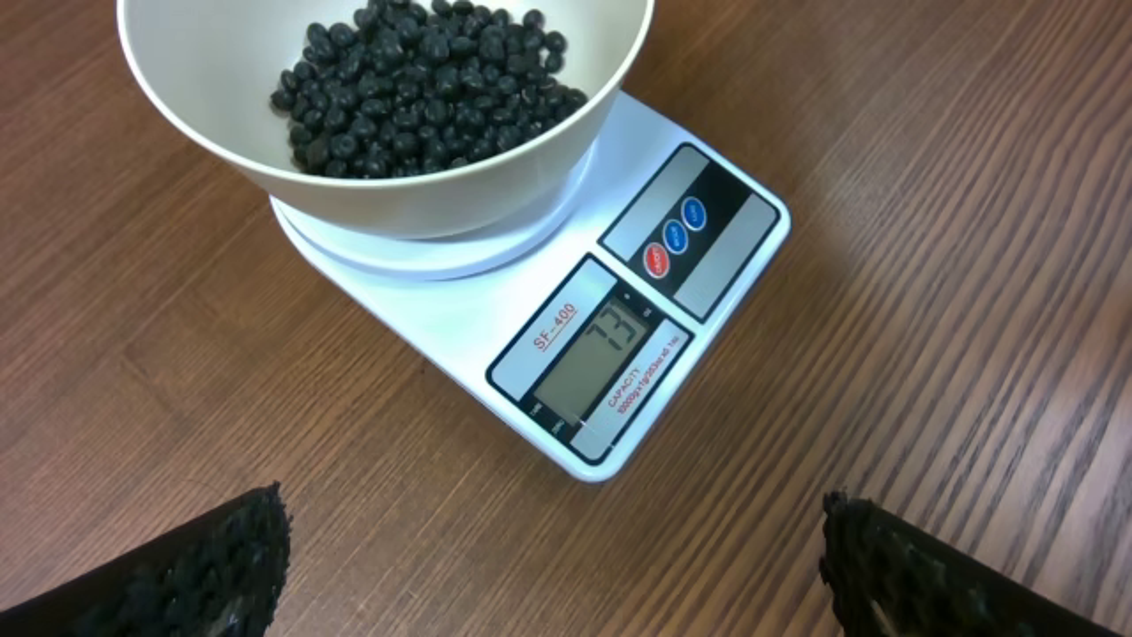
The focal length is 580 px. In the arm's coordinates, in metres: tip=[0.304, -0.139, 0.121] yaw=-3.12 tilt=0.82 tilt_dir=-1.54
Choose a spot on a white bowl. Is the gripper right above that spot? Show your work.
White bowl: at (209, 46)
Where the gripper would land: (565, 533)
Offset right in the image ≈ -0.132 m
Offset up in the image ≈ 0.163 m
Image right, in the arm's axes = (cos(yaw), sin(yaw)) = (cos(-3.12), sin(-3.12)) = (-1.000, -0.022)
Image up, in the arm's axes = (-sin(yaw), cos(yaw)) = (0.022, -1.000)
Move = offset right × image right + offset up × image up = -0.132 × (-1.000, -0.022) + 0.163 × (0.022, -1.000) = (0.136, -0.160) m
New position = tip + move = (0.304, -0.139) + (0.136, -0.160) = (0.440, -0.299) m
Distance to move = √(0.136² + (-0.160)²) = 0.210 m
Lined up (within 0.02 m)? 0.210 ≥ 0.02, so no
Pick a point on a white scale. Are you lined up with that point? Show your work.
White scale: at (568, 306)
Where the gripper would land: (565, 533)
Offset right in the image ≈ 0.000 m
Offset up in the image ≈ 0.085 m
Image right, in the arm's axes = (cos(yaw), sin(yaw)) = (cos(-3.12), sin(-3.12)) = (-1.000, -0.022)
Image up, in the arm's axes = (-sin(yaw), cos(yaw)) = (0.022, -1.000)
Move = offset right × image right + offset up × image up = 0.000 × (-1.000, -0.022) + 0.085 × (0.022, -1.000) = (0.002, -0.085) m
New position = tip + move = (0.304, -0.139) + (0.002, -0.085) = (0.306, -0.224) m
Distance to move = √(0.002² + (-0.085)²) = 0.085 m
Lined up (within 0.02 m)? 0.085 ≥ 0.02, so no
